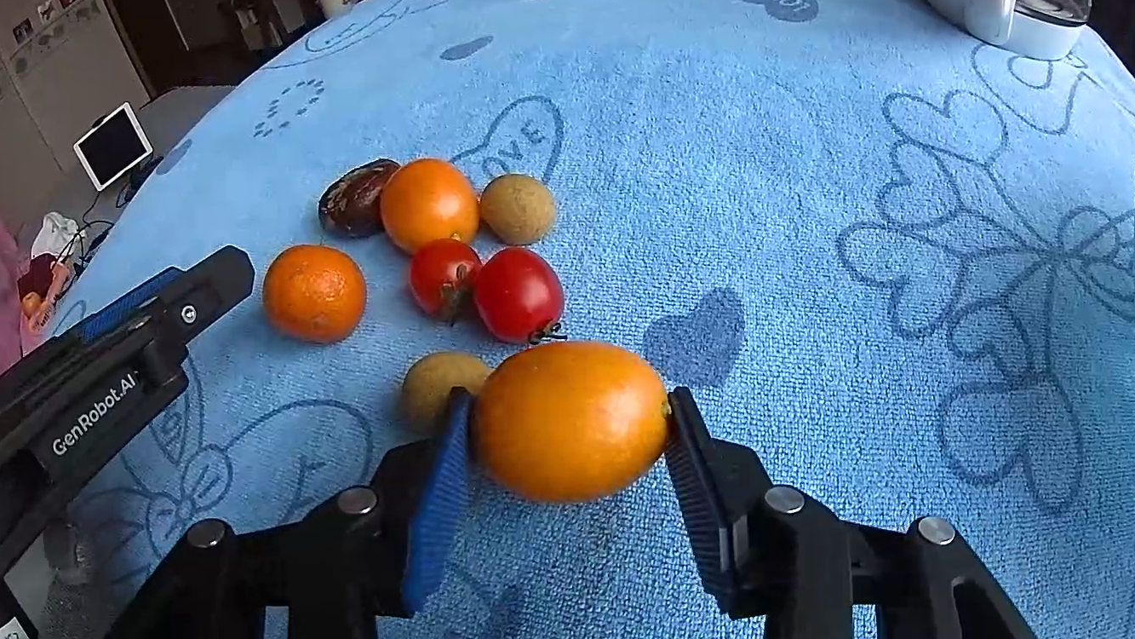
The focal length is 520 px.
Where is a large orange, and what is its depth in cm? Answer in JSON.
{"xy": [569, 421], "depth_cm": 10.1}
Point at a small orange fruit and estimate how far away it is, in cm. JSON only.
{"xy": [313, 286], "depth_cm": 16.2}
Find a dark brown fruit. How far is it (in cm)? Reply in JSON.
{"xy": [351, 206], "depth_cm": 20.0}
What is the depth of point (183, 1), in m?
3.281
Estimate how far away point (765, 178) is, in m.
0.197
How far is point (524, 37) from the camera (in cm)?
30.8
